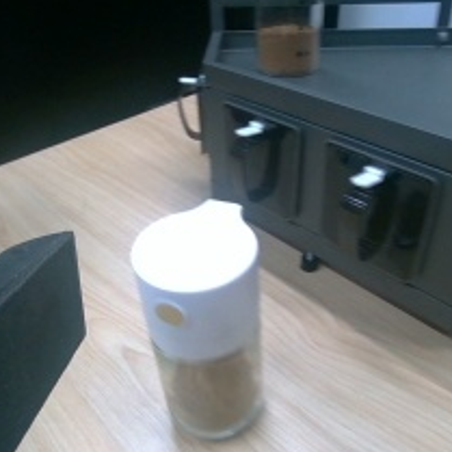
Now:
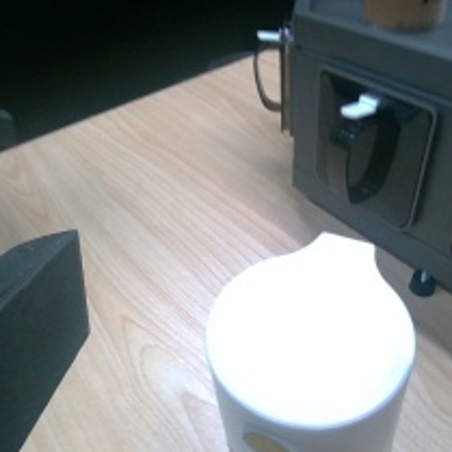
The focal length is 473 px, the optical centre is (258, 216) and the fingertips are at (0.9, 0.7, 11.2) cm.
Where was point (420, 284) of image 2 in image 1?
[307, 263]
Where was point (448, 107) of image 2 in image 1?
[307, 126]
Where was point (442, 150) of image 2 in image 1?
[307, 157]
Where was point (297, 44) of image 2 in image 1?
[207, 85]
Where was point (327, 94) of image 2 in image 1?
[229, 121]
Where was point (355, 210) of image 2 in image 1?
[255, 209]
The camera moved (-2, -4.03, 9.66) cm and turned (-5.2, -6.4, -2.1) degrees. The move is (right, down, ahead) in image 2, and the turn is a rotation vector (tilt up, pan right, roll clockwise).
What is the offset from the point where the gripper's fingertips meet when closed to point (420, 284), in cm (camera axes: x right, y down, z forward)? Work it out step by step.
In image 1: (307, 263)
Lens distortion: small
With the camera's turn undone = (307, 263) rotated by (5.2, 6.4, 2.1) degrees = (360, 223)
Disparity in y = 223 - 284 = -61 px
Pixels from centre = 223 - 216 = 7 px
Depth = (focal length * move down - pixels from centre * move ahead) / disparity = (473 * (-4.03) - 7 * 9.66) / (-61) = (-1906.19 - 67.62) / (-61) = -1973.81 / (-61) = 32.4 cm
Right of the camera = (x - centre x) * depth / focal length = (420 - 258) * 32.4 / 473 = 11.1 cm
Down from the camera = (y - centre y) * depth / focal length = (284 - 216) * 32.4 / 473 = 4.7 cm
From the fingertips = (right, down, depth) - fingertips = (11.1, 4.7, 32.4) - (0.9, 0.7, 11.2) = (10.2, 4.0, 21.2) cm
Between the fingers? no
